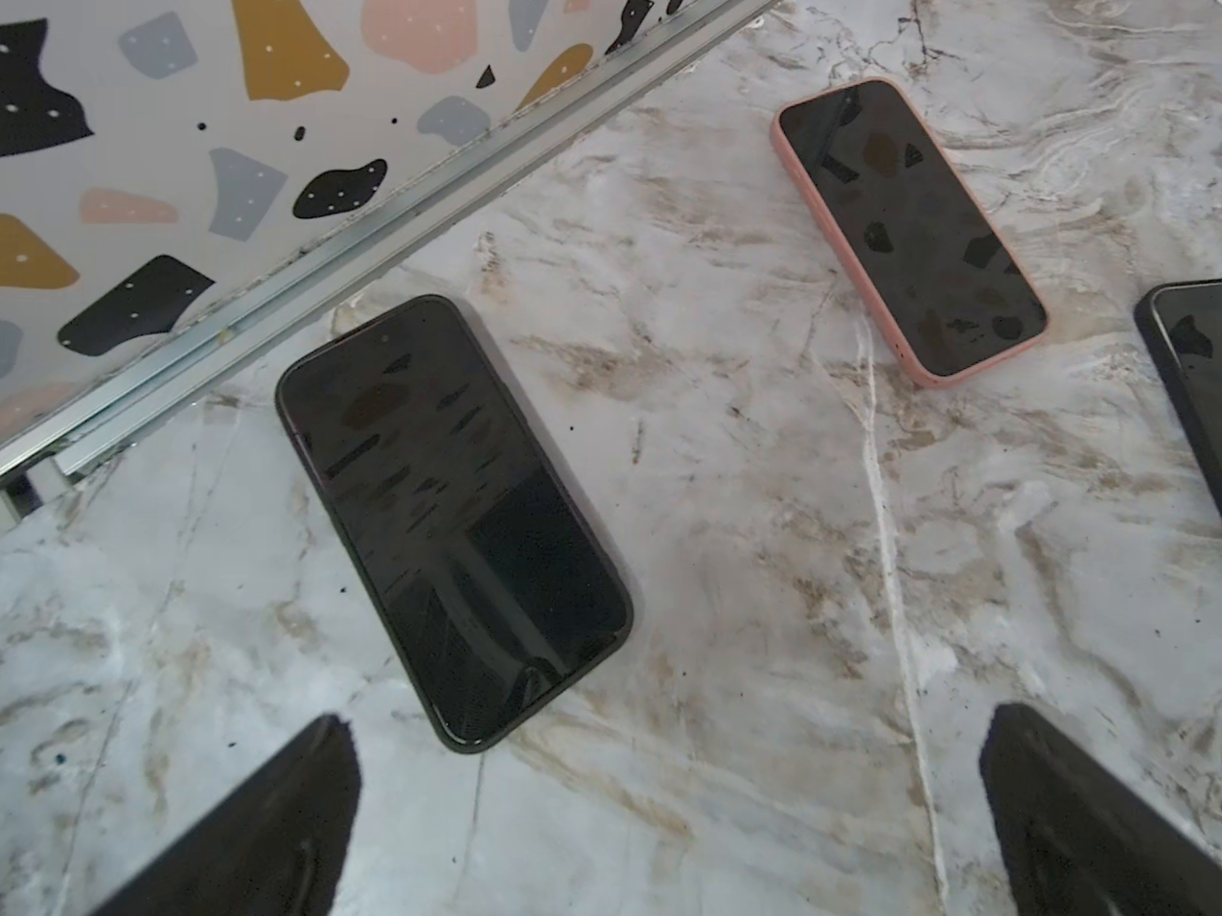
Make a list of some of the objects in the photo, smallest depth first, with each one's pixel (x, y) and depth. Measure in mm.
- black smartphone: [493, 590]; 228 mm
- pink smartphone: [942, 287]; 289 mm

